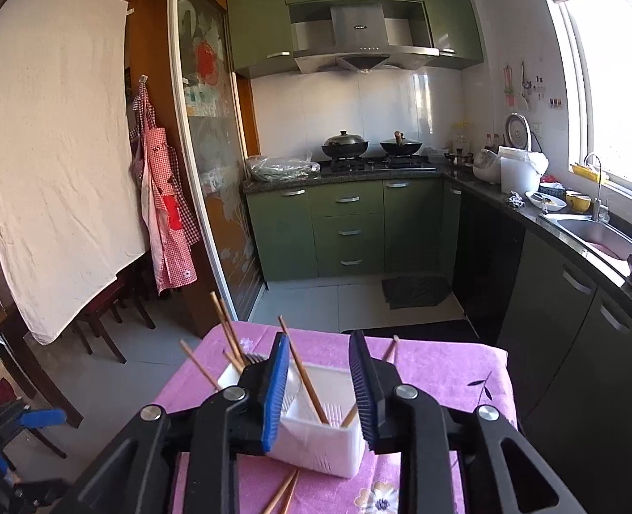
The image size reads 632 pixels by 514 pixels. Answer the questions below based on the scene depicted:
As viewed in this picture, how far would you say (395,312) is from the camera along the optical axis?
166.3cm

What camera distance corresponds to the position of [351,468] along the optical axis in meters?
0.234

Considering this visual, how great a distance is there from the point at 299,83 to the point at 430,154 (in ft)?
3.854

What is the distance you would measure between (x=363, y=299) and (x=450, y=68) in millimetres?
2015

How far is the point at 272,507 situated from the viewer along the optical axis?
0.225m

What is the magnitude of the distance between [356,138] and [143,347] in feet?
6.732

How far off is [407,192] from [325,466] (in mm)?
1661

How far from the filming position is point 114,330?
5.777 feet

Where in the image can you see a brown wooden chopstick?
(303, 378)

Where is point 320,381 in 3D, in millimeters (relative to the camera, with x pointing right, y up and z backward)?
(4, -120, -248)

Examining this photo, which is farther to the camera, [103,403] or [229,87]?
[229,87]

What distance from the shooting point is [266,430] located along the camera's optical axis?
6.8cm

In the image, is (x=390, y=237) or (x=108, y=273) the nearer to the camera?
(x=108, y=273)

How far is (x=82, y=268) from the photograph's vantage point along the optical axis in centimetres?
75.6

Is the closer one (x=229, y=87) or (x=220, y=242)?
(x=220, y=242)

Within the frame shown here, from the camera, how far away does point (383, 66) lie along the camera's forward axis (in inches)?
68.23

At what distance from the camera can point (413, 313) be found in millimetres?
1625

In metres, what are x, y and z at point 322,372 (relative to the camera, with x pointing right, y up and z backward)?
(0.006, -0.110, -0.248)
